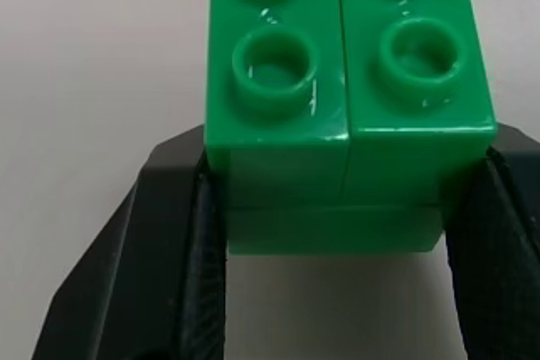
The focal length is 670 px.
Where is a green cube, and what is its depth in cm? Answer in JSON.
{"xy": [276, 128], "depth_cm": 7.6}
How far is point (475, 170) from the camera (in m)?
0.08
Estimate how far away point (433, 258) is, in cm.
9.4
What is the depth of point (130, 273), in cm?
6.5
